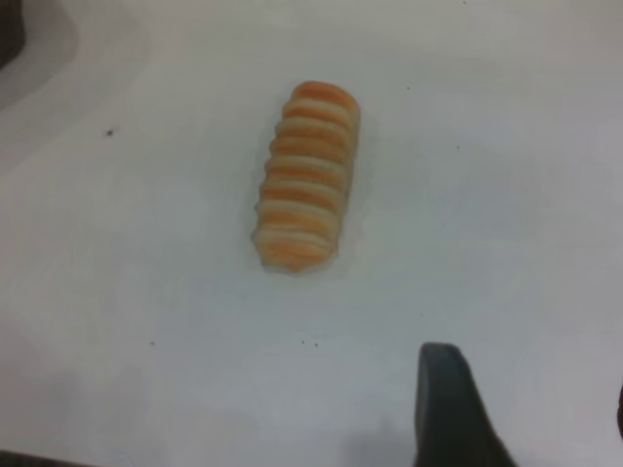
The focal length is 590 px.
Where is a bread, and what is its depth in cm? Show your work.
Position in the image: (307, 175)
Endpoints: (288, 271), (327, 84)
Apparent span = √((327 - 288)² + (271 - 84)²) = 191 px
Real span ≈ 14.1 cm
Distance from the camera = focal length · real span / apparent span = 590 · 14.1 / 191 = 43.6 cm
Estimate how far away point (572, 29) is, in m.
0.497
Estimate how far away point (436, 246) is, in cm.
44.0
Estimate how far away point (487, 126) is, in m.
0.471
